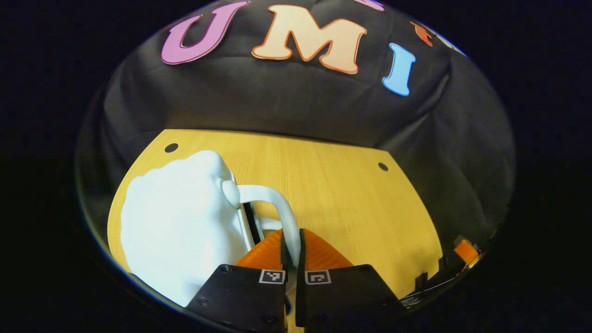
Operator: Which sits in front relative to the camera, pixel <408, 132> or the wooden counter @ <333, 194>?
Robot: wooden counter @ <333, 194>
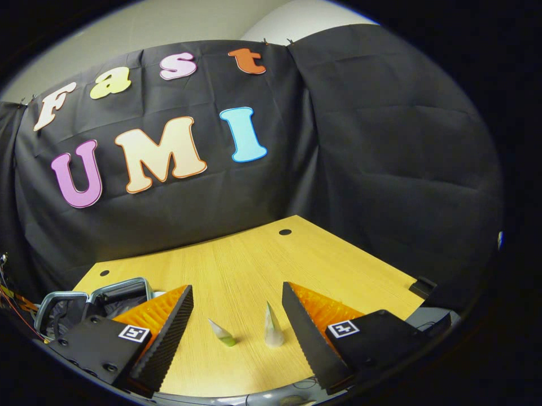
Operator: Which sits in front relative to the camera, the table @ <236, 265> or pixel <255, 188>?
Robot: table @ <236, 265>
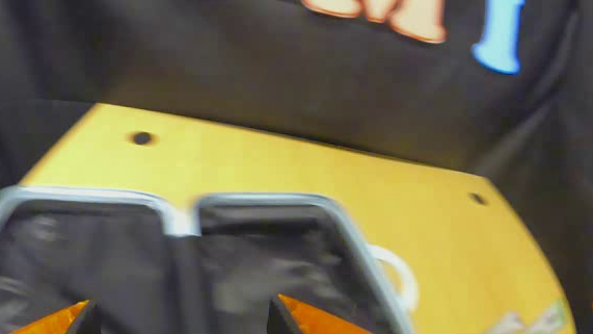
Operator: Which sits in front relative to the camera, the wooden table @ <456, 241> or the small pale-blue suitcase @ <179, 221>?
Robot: small pale-blue suitcase
